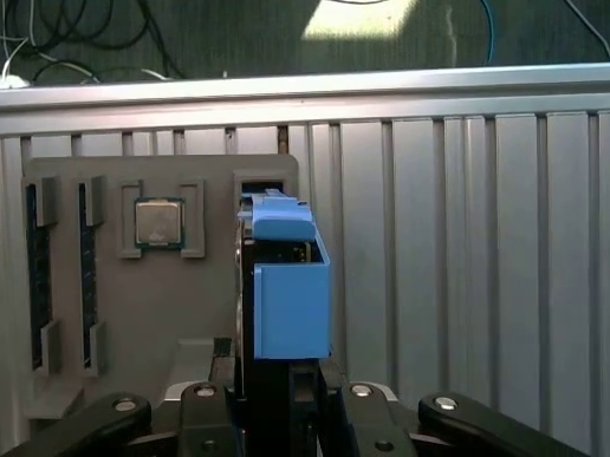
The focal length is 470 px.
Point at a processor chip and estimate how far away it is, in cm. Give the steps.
Position in the image: (157, 215)
Opposite edges: (159, 198), (159, 247)
Apparent span = 247 - 198 = 49 px
Actual span ≈ 3.6 cm
Distance from the camera = focal length * actual span / apparent span = 470 * 3.6 / 49 = 34.5 cm
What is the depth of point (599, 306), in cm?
36.1
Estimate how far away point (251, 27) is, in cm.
118.0
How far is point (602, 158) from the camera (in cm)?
35.6
